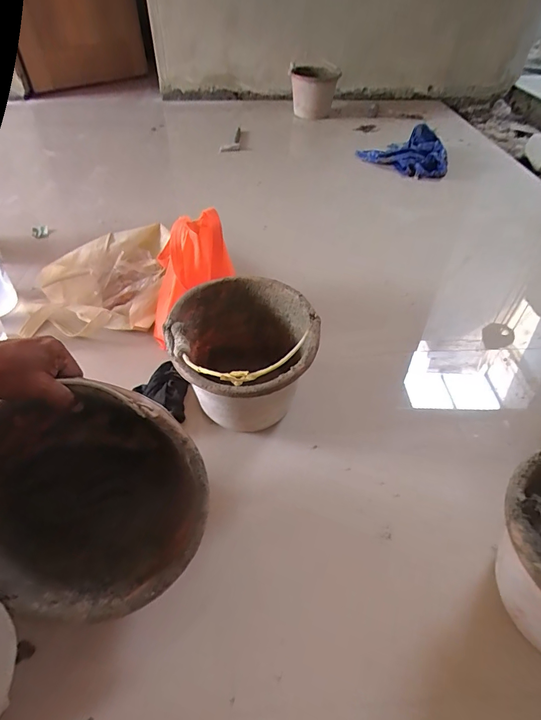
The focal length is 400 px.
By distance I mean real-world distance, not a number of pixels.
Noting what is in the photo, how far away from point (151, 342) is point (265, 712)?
0.682 meters

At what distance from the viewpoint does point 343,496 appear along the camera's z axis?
66.6cm

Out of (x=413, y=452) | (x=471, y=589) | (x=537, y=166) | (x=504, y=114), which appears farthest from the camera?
(x=504, y=114)

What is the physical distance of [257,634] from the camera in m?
0.551

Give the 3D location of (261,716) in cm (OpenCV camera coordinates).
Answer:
(-1.1, 43.6, 48.6)

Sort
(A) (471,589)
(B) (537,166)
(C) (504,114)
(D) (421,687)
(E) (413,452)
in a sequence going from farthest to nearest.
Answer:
(C) (504,114) → (B) (537,166) → (E) (413,452) → (A) (471,589) → (D) (421,687)

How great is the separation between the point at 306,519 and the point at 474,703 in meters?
0.295

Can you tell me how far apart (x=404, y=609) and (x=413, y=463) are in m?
0.227

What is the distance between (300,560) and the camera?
23.89 inches

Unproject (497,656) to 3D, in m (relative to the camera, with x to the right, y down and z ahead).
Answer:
(0.297, 0.388, 0.520)

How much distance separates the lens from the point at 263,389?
1.956 ft

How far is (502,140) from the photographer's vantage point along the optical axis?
7.124 ft

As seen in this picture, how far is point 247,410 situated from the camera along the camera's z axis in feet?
2.165

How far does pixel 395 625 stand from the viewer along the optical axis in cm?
54.7

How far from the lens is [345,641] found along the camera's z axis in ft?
1.764

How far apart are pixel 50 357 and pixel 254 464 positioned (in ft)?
1.322

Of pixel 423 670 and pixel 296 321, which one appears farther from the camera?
pixel 296 321

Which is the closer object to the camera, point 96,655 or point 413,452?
point 96,655

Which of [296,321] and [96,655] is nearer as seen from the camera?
[96,655]

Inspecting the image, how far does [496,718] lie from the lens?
1.570ft

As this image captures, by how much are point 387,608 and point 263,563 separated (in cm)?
18.7

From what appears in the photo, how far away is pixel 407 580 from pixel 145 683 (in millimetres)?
380

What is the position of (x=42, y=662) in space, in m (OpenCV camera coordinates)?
(-0.296, 0.394, 0.517)
